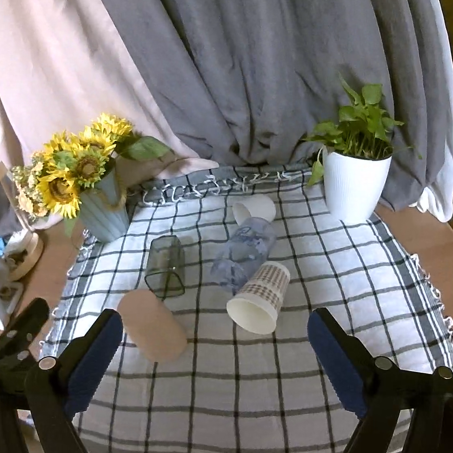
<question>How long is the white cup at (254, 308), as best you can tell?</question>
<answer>10.6 cm</answer>
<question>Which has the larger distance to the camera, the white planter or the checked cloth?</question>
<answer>The white planter</answer>
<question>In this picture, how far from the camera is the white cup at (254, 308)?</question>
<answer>31.0 cm</answer>
